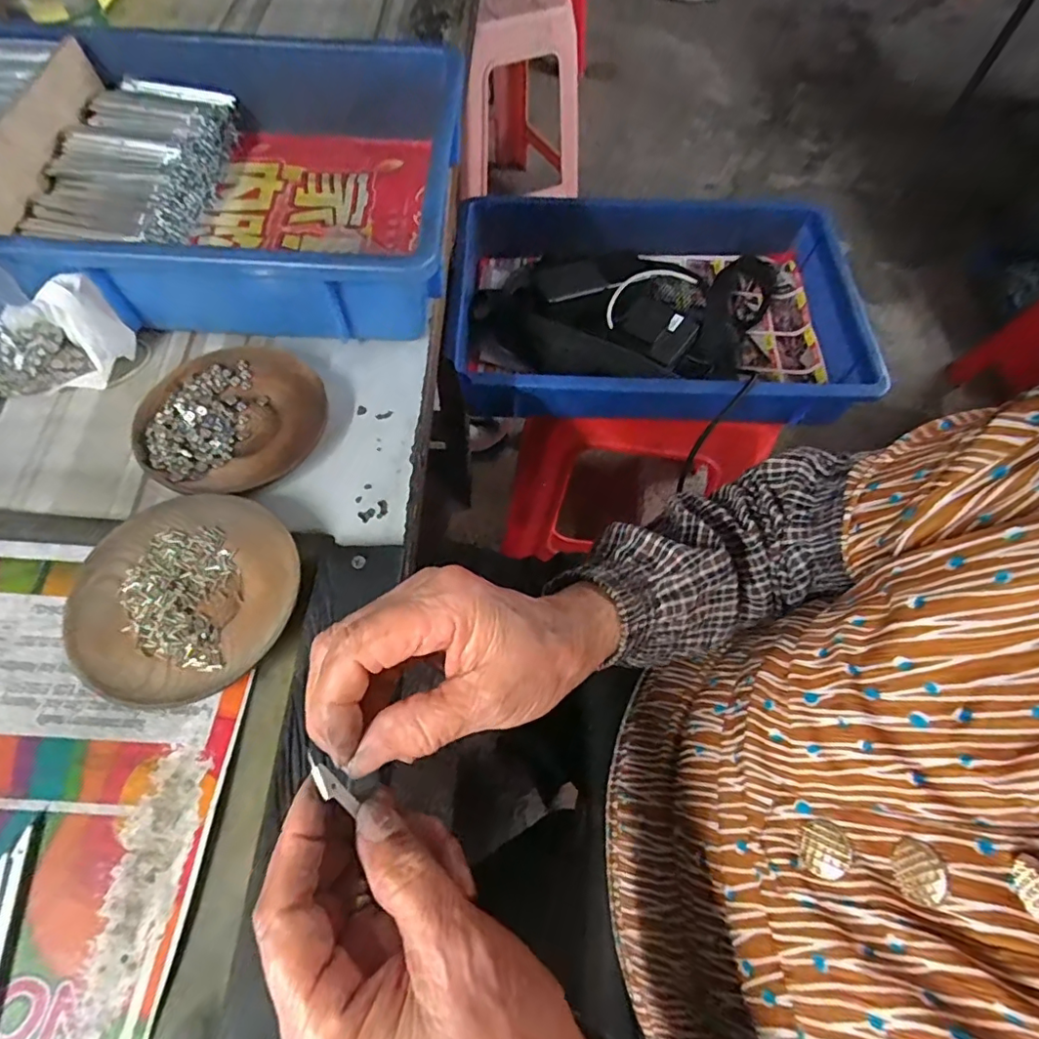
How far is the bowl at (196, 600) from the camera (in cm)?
29.7
